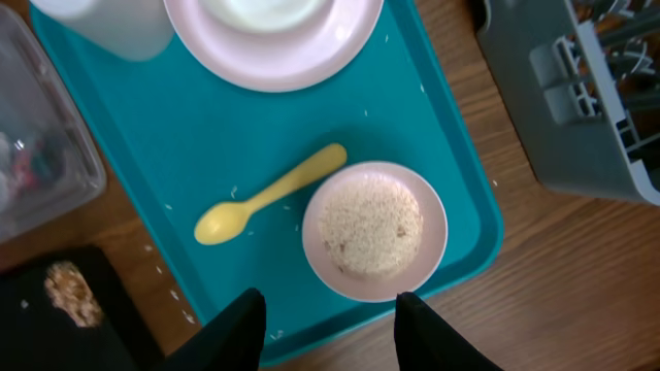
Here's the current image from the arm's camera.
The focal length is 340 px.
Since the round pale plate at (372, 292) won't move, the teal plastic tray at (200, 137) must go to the right in the image to meet it.
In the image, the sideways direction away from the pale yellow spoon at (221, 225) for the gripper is right.
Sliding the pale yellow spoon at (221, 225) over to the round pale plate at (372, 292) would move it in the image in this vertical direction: down.
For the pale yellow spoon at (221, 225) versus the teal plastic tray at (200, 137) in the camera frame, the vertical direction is down.
